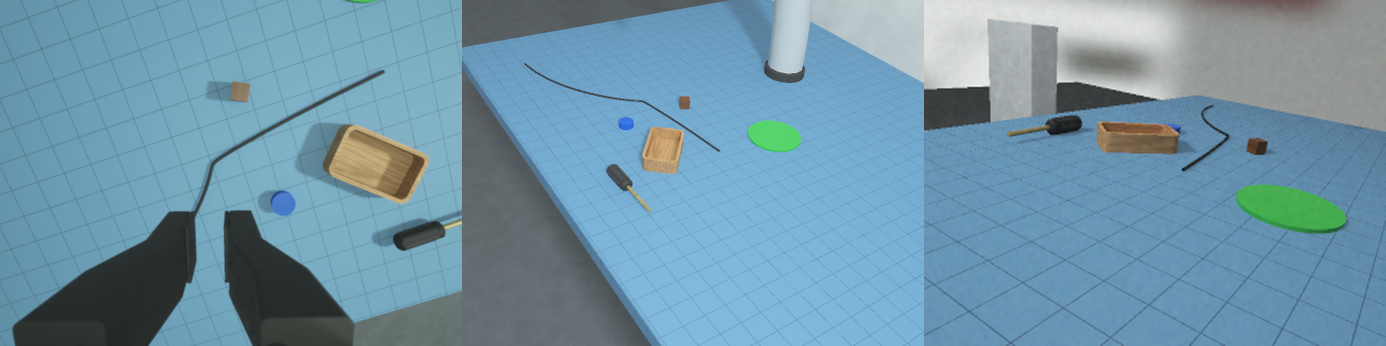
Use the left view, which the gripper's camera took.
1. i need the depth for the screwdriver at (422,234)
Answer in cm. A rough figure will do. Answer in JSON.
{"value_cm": 37}
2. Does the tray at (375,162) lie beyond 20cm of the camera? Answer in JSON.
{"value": true}
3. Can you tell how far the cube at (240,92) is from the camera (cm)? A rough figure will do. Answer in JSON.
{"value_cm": 33}
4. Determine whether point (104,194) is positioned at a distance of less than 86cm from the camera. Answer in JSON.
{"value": true}
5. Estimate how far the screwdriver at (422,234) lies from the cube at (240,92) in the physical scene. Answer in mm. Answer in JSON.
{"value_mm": 264}
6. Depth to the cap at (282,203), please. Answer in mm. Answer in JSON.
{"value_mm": 366}
